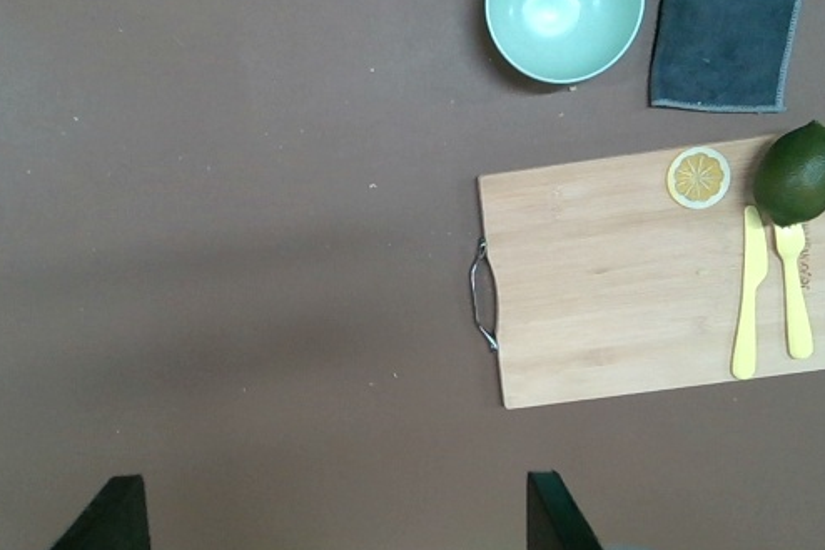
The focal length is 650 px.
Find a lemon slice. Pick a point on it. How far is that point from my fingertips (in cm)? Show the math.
Where the fingertips would meet: at (338, 483), depth ≈ 16.4 cm
Lemon slice: at (698, 174), depth ≈ 60.5 cm
Forward = object depth − fingertip depth = 60.5 − 16.4 = 44.1 cm
Right of the fingertips ≈ 31.0 cm
Down from the fingertips ≈ -12.9 cm
Total distance = √(forward² + right² + down²) = √(44.1² + 31.0² + (-12.9)²) = 55.4 cm
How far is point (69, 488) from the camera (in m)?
0.692
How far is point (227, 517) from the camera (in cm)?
69.5
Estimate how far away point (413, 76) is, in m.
0.605
